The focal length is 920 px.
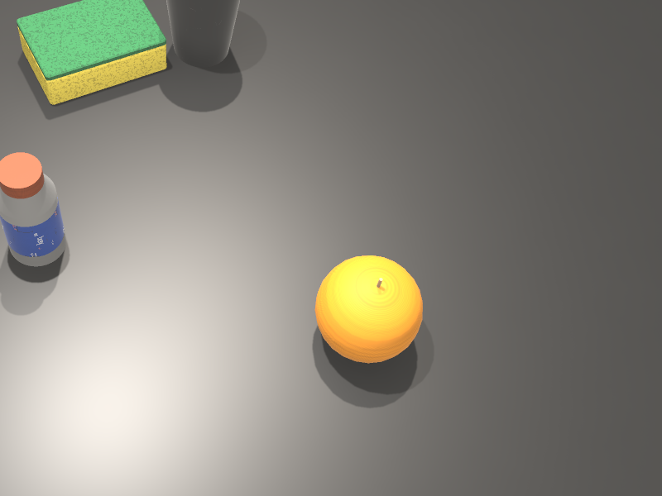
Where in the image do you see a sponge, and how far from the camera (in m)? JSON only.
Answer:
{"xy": [91, 46], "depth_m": 0.770}

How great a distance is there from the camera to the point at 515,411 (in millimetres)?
702

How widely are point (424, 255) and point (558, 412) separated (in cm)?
16.5

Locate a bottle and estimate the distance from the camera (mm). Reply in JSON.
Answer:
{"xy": [30, 211], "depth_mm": 643}

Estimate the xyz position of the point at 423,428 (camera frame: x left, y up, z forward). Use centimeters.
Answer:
(-6.9, -13.5, 68.4)

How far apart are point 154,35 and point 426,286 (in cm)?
31.5

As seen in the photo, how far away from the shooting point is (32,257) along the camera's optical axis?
2.270 ft

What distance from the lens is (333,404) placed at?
2.241ft

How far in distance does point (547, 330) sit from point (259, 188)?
0.263 metres

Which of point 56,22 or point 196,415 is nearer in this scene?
point 196,415

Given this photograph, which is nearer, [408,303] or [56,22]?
[408,303]

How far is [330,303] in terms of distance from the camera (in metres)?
0.658

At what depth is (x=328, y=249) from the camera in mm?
749

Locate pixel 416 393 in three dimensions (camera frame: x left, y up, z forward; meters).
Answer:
(-0.065, -0.110, 0.697)

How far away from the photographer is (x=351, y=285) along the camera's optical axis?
655mm

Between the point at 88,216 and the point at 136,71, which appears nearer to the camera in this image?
the point at 88,216

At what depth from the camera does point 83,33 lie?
0.776 metres

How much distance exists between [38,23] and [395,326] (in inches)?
15.77

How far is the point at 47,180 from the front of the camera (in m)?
0.652
